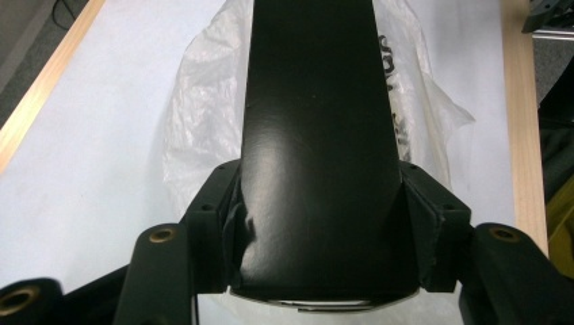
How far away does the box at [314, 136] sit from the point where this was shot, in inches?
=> roughly 4.0 in
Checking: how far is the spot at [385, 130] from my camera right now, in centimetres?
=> roughly 10.2 cm
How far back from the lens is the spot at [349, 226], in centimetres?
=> roughly 8.5 cm
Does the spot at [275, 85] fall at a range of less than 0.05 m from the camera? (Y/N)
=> N
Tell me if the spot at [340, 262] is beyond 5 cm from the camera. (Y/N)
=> Y
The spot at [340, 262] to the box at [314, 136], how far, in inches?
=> roughly 1.6 in
